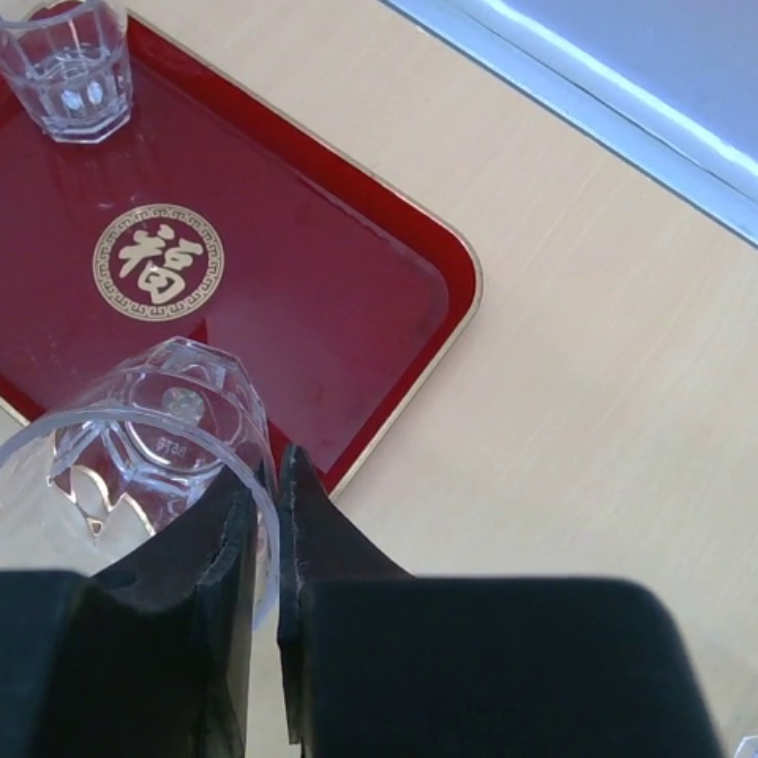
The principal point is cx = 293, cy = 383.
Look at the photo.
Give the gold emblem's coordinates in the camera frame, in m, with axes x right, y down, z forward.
-0.058, -0.054, 0.267
